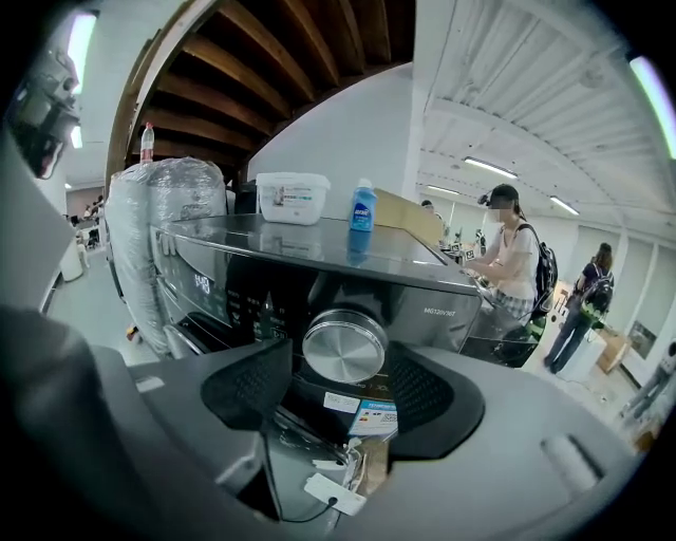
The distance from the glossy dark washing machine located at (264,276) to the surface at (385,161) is 156.9 cm.
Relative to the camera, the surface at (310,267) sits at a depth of 11.8 cm.
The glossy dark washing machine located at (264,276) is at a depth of 12.7 cm.
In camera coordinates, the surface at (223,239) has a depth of 15.4 cm.
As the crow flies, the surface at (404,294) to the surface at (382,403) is 13.0 cm.
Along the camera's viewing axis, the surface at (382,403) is 13.6 cm out.
